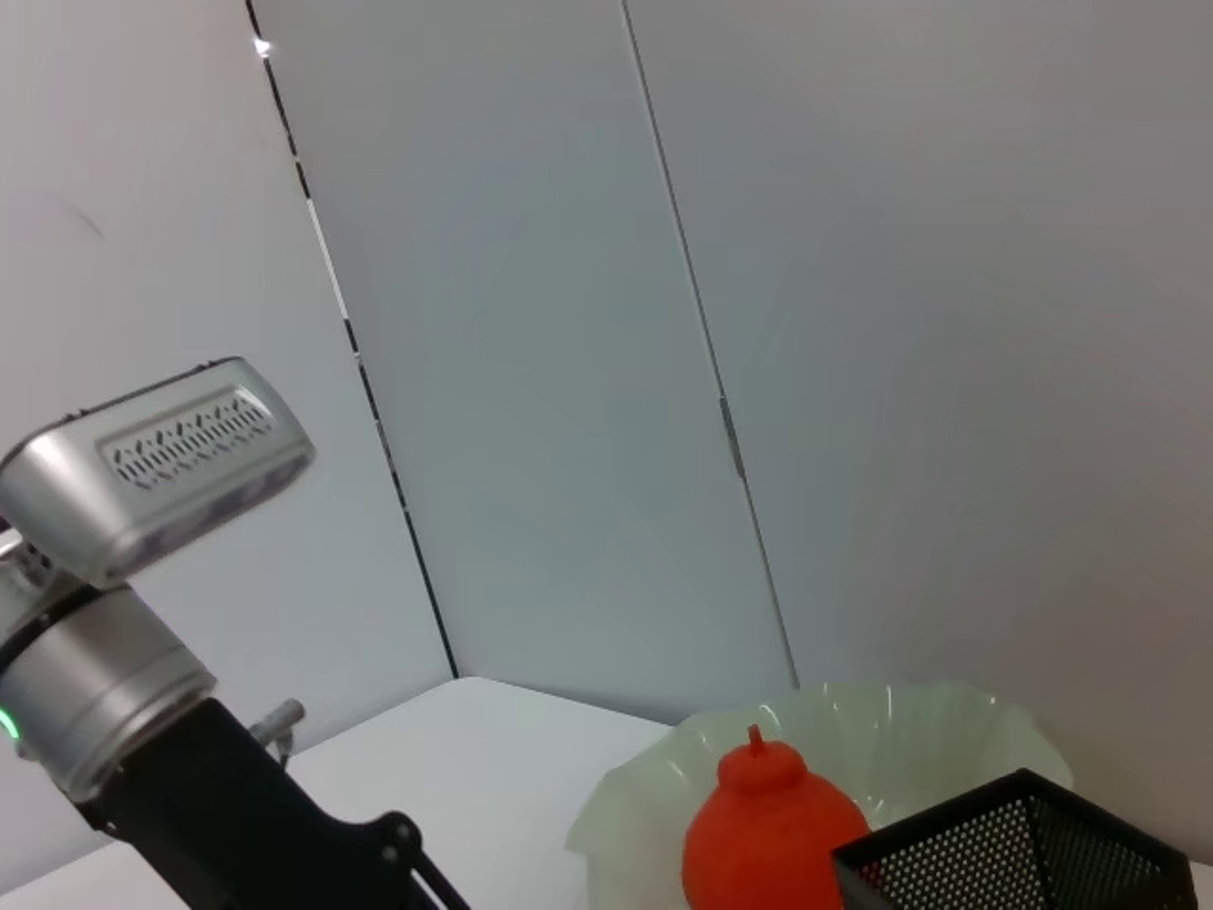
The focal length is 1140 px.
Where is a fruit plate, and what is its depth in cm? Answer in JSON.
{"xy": [891, 732], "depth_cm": 58.1}
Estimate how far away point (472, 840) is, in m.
0.67
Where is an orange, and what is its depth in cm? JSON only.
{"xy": [768, 837], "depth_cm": 47.8}
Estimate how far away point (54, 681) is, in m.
0.32
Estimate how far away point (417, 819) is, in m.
0.71
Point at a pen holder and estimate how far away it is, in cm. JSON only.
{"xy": [1024, 852], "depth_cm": 35.9}
